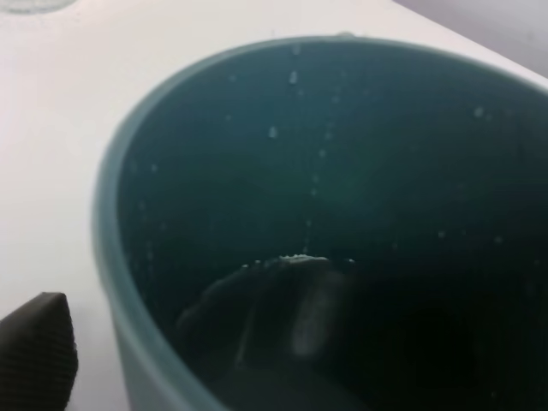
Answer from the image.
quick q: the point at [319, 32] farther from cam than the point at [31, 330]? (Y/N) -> Y
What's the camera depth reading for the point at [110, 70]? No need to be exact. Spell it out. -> Two hundred forty-six millimetres
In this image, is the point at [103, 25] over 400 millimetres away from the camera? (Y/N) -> N
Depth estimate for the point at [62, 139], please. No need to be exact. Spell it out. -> Two hundred four millimetres
